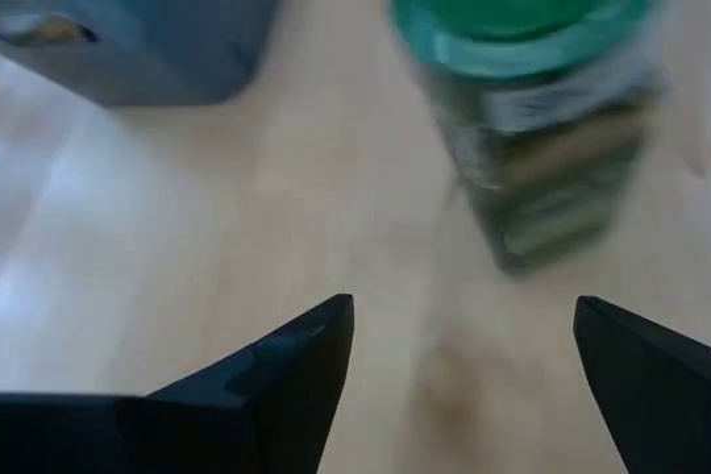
Determine the lateral and vertical displacement of the end effector required to align it with the jar located at (541, 120) in the gripper's own frame. Answer in m.
right by 0.014 m, then up by 0.049 m

